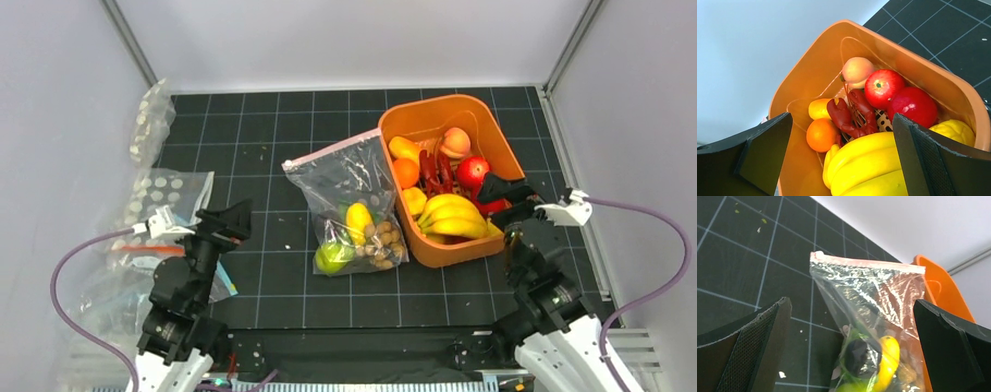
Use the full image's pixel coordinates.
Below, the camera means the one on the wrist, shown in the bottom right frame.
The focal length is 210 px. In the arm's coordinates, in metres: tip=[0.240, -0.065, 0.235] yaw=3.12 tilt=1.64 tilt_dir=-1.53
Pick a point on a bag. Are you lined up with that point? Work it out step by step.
Bag: pixel (870, 302)
Going straight down, the gripper lands at: (731, 384)
Offset right in the picture ≈ 0.175 m
Offset up in the picture ≈ 0.176 m
Picture right, in the arm's axes = (cos(yaw), sin(yaw)) = (cos(3.12), sin(3.12)) = (-1.000, 0.022)
Picture up, in the arm's axes = (-sin(yaw), cos(yaw)) = (-0.022, -1.000)
Move = offset right * picture right + offset up * picture up = 0.175 * (-1.000, 0.022) + 0.176 * (-0.022, -1.000) = (-0.179, -0.172) m
Goal = tip + move = (0.240, -0.065) + (-0.179, -0.172) = (0.061, -0.237) m
Distance to move = sqrt((-0.179)^2 + (-0.172)^2) = 0.248 m
Lined up (within 0.02 m)? 0.248 >= 0.02, so no
